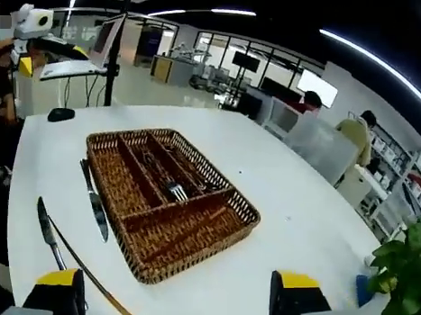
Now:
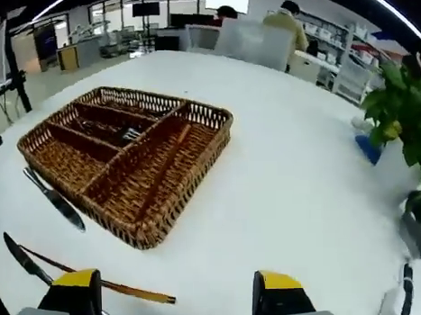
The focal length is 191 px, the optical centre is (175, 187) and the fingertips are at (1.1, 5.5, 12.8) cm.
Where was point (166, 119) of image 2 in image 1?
[210, 196]
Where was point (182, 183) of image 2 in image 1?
[192, 255]
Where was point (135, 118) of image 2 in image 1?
[188, 180]
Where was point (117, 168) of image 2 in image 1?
[154, 214]
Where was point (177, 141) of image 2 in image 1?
[208, 216]
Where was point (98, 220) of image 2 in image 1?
[120, 243]
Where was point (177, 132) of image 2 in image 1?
[212, 209]
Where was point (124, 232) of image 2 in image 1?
[135, 264]
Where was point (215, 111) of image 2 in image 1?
[250, 207]
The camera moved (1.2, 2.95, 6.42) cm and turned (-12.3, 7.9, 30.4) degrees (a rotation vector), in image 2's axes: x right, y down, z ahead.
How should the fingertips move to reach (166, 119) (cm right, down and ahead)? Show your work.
Same point in image 1: (210, 196)
Lens distortion: too large to triangulate
Depth by eye ≈ 29.3 cm
Right of the camera ≈ -1.5 cm
Down from the camera ≈ -11.1 cm
Offset = (right, down, depth) − fingertips = (-1.5, -11.1, 29.3) − (1.1, 5.5, 12.8) = (-2.6, -16.6, 16.5) cm
If I closed now, would that point be between the fingertips? no
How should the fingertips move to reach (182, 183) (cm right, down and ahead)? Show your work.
Same point in image 1: (192, 255)
Lens distortion: too large to triangulate
Depth by eye ≈ 19.8 cm
Right of the camera = (x − centre x) × depth ÷ focal length = (182 − 175) × 19.8 ÷ 191 = 0.7 cm
Down from the camera = (y − centre y) × depth ÷ focal length = (183 − 187) × 19.8 ÷ 191 = -0.4 cm
Offset = (right, down, depth) − fingertips = (0.7, -0.4, 19.8) − (1.1, 5.5, 12.8) = (-0.4, -5.9, 7.0) cm
If I closed now, would that point be between the fingertips? no
